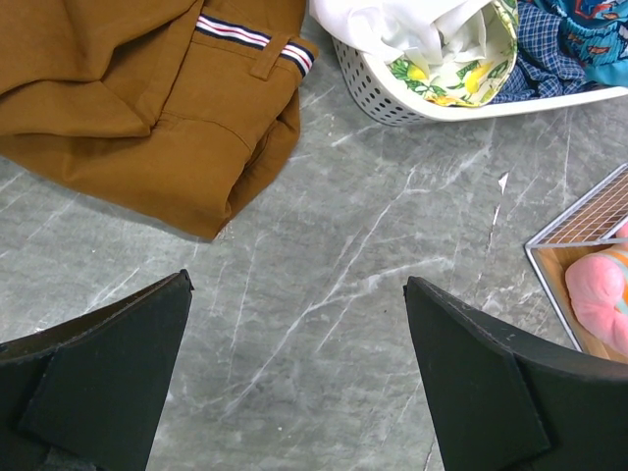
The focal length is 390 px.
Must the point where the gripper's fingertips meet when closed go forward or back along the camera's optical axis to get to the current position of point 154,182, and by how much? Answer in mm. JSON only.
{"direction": "forward", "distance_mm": 88}

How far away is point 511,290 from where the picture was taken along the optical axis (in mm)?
402

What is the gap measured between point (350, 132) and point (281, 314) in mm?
178

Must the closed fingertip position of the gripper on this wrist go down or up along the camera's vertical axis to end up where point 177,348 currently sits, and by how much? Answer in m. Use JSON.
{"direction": "down", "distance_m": 0.022}

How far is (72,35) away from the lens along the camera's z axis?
23.5 cm

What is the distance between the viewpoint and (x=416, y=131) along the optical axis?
38.2 cm

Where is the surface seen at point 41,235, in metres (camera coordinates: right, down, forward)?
(-0.198, -0.001, 0.278)

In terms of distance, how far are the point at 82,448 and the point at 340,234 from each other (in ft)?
0.924

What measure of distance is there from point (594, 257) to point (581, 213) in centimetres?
7.8

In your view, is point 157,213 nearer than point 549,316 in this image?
Yes

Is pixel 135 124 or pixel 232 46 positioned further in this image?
pixel 232 46

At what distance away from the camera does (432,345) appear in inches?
4.56

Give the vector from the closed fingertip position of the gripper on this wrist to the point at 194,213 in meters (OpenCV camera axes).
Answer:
(-0.071, -0.034, 0.101)

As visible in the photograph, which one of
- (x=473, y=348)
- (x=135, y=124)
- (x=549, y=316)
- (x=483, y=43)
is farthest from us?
(x=549, y=316)

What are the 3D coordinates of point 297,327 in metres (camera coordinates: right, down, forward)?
(-0.013, 0.077, 0.330)

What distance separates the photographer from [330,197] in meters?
0.348

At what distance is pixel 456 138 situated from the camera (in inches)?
15.61

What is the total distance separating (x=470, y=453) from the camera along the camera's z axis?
0.088m

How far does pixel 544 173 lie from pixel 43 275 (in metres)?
0.492

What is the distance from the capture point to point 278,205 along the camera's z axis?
13.12 inches

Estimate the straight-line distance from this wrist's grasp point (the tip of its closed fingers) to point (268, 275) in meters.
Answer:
0.180

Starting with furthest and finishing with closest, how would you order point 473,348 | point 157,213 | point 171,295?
point 157,213 > point 171,295 > point 473,348

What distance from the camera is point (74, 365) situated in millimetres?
78

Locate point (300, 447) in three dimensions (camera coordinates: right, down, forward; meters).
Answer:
(-0.010, 0.178, 0.323)

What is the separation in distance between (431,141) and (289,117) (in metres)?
0.156

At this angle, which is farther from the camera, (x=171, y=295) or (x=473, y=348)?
(x=171, y=295)

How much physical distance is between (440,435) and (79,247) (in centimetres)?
27.8
